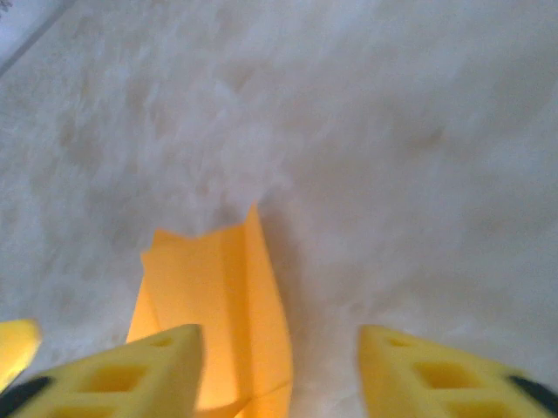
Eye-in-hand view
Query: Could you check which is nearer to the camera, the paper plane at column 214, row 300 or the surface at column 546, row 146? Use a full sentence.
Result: Between the paper plane at column 214, row 300 and the surface at column 546, row 146, the lens is nearest to the surface at column 546, row 146.
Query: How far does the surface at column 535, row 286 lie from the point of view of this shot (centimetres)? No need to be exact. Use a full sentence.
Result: The surface at column 535, row 286 is at a depth of 13 cm.
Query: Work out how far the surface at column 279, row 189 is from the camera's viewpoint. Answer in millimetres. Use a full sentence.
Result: From the lens, the surface at column 279, row 189 is about 211 mm away.
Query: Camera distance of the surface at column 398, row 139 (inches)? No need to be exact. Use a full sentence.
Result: Along the camera's viewing axis, the surface at column 398, row 139 is 7 in out.
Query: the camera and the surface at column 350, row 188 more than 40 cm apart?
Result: Nope.
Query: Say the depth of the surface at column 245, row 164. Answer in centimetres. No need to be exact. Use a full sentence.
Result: From where the picture was taken, the surface at column 245, row 164 is about 23 cm away.
